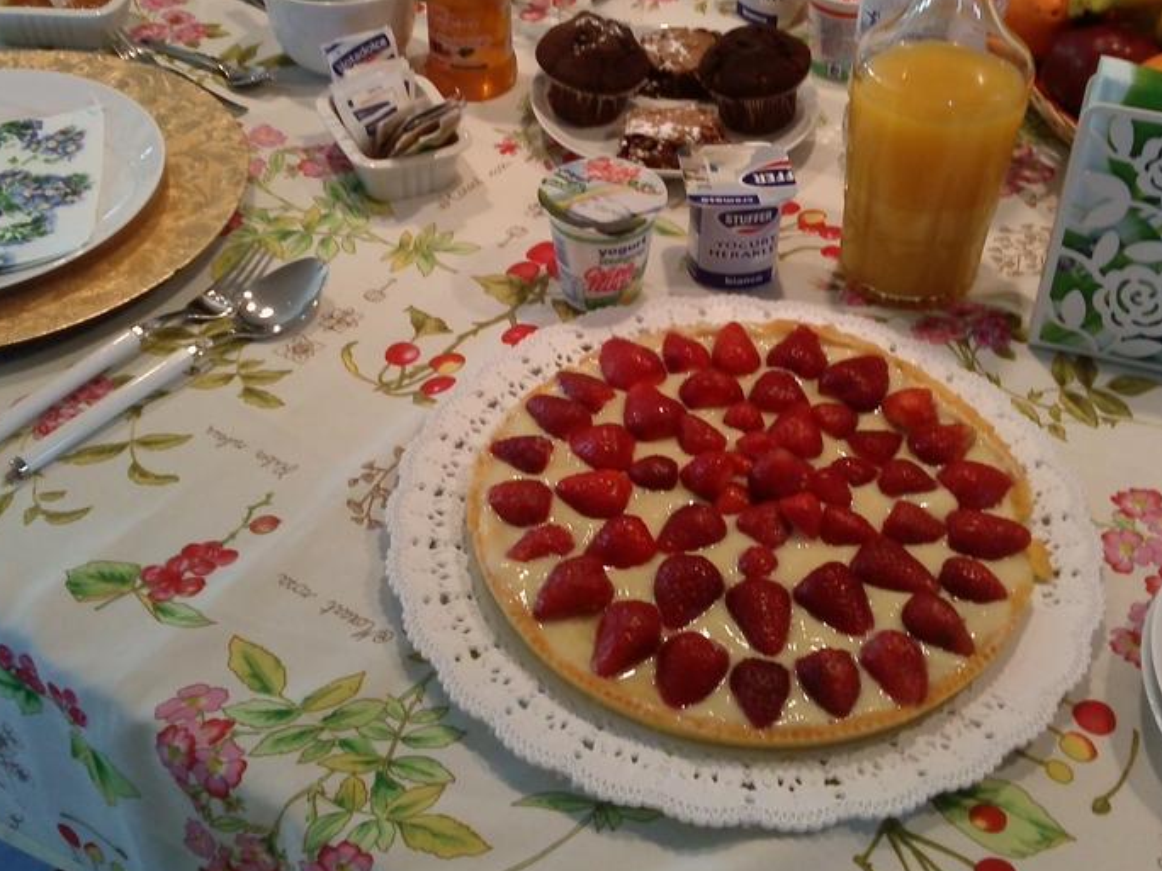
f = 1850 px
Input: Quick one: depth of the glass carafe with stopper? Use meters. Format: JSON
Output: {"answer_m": 1.010}
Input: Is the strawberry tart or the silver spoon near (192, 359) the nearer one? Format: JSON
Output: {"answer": "strawberry tart"}
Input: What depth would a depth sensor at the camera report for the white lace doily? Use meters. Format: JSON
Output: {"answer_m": 0.794}
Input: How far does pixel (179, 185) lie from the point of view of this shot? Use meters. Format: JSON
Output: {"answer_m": 1.098}
